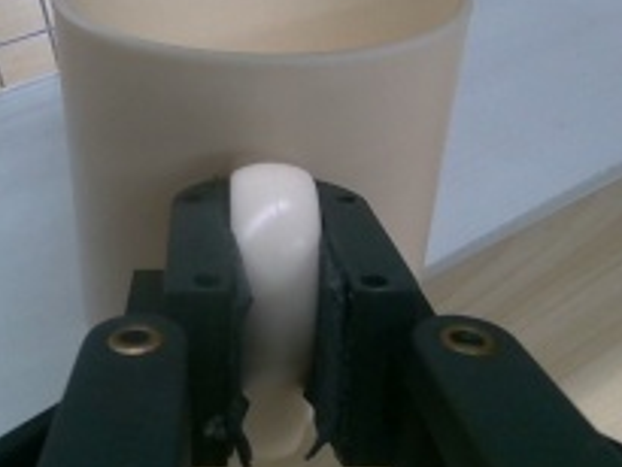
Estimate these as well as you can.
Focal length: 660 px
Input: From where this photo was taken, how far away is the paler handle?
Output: 8.8cm.
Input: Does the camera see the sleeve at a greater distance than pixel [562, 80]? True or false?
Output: The camera can't see the sleeve from here.
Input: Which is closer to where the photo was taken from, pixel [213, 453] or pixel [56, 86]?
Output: Pixel [213, 453].
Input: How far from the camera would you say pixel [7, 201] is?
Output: 21.5cm.
